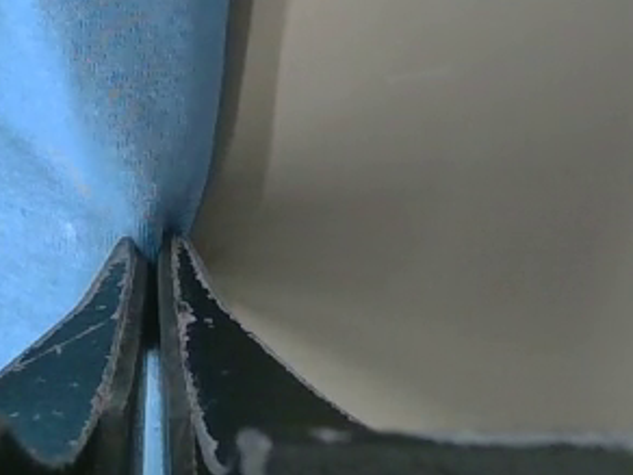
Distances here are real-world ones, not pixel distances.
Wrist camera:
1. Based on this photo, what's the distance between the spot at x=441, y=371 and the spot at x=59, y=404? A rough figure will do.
about 70 mm
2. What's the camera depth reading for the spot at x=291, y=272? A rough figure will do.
about 139 mm
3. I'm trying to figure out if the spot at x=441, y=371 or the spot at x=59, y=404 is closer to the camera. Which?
the spot at x=59, y=404
